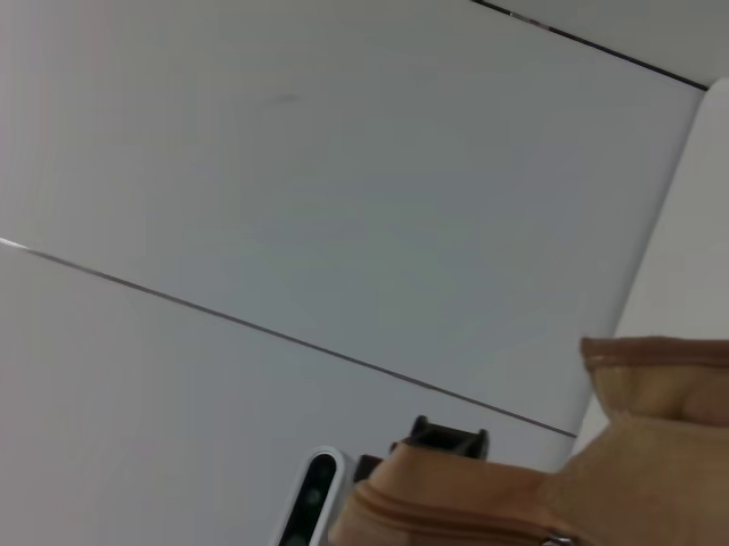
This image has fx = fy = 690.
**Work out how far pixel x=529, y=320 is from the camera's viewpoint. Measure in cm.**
~75.4 cm

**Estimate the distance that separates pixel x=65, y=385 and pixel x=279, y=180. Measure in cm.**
~30.8 cm

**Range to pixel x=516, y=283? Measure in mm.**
~752 mm

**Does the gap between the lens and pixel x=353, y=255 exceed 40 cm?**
yep

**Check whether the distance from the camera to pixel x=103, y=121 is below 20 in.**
nope

